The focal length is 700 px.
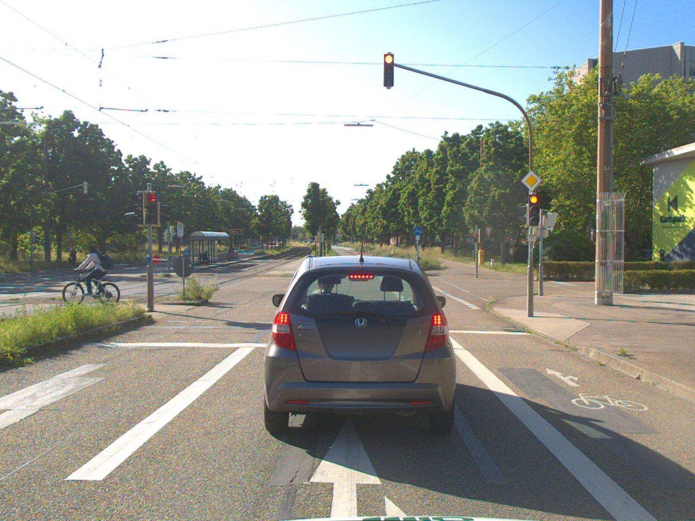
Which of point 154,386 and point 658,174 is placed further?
point 658,174

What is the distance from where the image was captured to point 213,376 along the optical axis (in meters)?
9.09

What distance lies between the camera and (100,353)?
1123cm

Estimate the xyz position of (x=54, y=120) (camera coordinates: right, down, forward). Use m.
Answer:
(-28.18, -12.80, 68.88)

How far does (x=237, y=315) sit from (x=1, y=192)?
45218 millimetres

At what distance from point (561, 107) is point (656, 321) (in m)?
41.6

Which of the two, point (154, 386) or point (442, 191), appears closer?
point (154, 386)

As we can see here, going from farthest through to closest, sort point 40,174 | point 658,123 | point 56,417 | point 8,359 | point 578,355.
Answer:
point 40,174 > point 658,123 > point 578,355 > point 8,359 > point 56,417

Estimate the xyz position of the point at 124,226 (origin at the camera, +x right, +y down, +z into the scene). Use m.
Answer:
(-24.72, -3.60, 79.21)

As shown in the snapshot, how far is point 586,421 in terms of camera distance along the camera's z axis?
6686 millimetres

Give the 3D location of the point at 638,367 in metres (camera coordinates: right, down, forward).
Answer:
(4.06, 1.42, 9.62)

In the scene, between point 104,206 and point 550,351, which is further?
point 104,206

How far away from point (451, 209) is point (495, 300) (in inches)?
1636

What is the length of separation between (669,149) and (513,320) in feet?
120

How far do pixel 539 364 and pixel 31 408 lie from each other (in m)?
6.89

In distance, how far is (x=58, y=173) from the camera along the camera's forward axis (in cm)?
6656

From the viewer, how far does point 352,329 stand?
18.7 ft

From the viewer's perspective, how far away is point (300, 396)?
18.8 feet

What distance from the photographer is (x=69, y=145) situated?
66.8 metres

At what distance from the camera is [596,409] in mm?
7197

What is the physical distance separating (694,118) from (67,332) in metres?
48.9

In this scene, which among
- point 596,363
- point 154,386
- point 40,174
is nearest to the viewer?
point 154,386

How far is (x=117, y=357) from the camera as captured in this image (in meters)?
10.7
